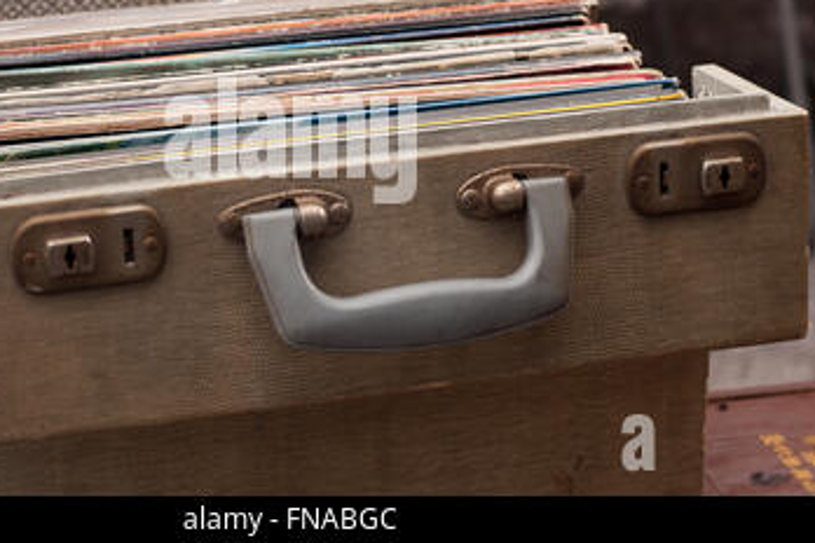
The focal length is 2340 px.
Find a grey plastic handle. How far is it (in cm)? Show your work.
Position in the image: (415, 298)
Opposite edges: (265, 300), (570, 272)
Size in pixels = sqrt((570 - 265)**2 + (300 - 272)**2) = 306 px
Actual size ~ 12.6 cm
Depth = focal length * actual size / size in pixels = 2340 * 12.6 / 306 = 96.4 cm
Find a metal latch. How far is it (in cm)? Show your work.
Position in the image: (87, 249)
Opposite edges: (12, 260), (165, 237)
Size in pixels = sqrt((165 - 12)**2 + (260 - 237)**2) = 155 px
Actual size ~ 6.3 cm
Depth = focal length * actual size / size in pixels = 2340 * 6.3 / 155 = 95.1 cm
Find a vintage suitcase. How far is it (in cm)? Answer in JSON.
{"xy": [225, 286], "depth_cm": 97.6}
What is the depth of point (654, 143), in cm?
100.1
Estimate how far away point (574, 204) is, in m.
1.002
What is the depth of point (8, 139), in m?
1.012
